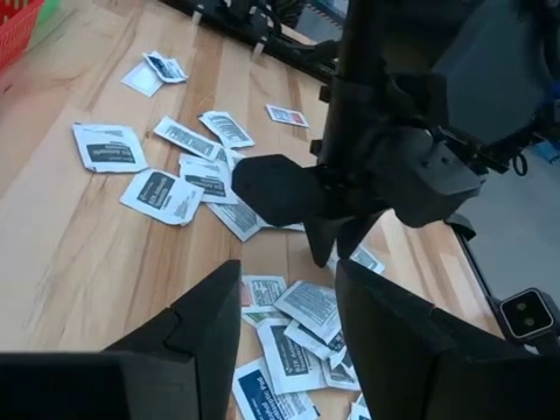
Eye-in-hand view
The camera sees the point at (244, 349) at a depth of 256 millimetres.
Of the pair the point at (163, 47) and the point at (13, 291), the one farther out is the point at (163, 47).
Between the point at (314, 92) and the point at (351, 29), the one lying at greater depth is the point at (314, 92).
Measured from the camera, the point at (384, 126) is 250 millimetres away.
